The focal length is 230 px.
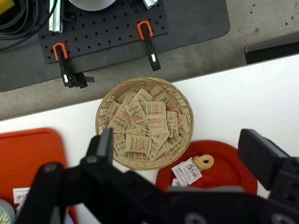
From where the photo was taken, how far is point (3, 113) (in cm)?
152.8

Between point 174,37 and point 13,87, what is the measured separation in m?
0.430

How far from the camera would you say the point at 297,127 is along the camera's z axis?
0.617 metres

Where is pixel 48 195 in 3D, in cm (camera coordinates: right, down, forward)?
(-4.0, 3.3, 8.8)

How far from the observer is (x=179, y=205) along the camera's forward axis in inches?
3.09

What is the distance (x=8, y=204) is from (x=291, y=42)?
1236 millimetres

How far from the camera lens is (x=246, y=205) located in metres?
0.092

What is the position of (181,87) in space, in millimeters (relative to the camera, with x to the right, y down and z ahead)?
(83, -64, 603)

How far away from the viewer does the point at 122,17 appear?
527 mm

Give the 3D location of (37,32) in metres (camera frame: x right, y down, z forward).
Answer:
(-0.278, -0.197, 0.549)

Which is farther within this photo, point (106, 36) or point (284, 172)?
point (106, 36)

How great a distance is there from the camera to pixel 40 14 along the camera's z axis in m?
0.531

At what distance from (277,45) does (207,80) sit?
69.0cm

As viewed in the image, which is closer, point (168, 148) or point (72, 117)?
point (168, 148)

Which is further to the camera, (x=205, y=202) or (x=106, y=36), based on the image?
(x=106, y=36)

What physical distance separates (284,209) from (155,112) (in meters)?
0.473

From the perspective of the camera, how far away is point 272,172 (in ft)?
0.428

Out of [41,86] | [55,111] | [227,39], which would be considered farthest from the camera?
[41,86]

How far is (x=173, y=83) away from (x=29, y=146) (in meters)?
0.437

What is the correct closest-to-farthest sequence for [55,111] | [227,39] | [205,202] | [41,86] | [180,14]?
[205,202], [180,14], [55,111], [227,39], [41,86]

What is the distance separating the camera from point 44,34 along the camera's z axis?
0.545m

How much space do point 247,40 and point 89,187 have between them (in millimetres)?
1381

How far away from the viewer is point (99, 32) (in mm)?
535
